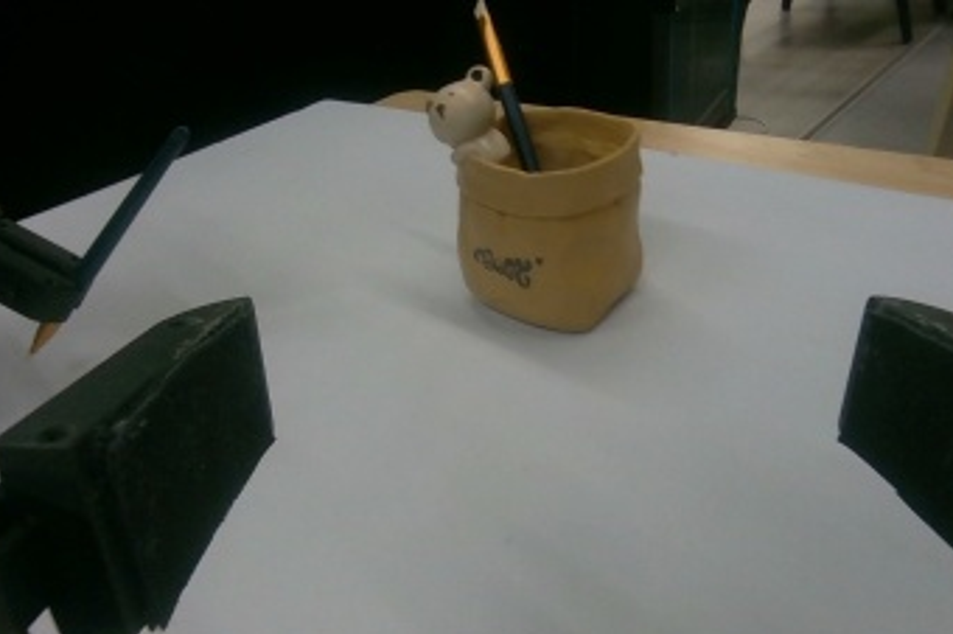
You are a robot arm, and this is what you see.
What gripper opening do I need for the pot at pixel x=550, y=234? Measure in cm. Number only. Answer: 7.6
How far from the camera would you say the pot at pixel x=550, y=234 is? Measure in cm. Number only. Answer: 24.1
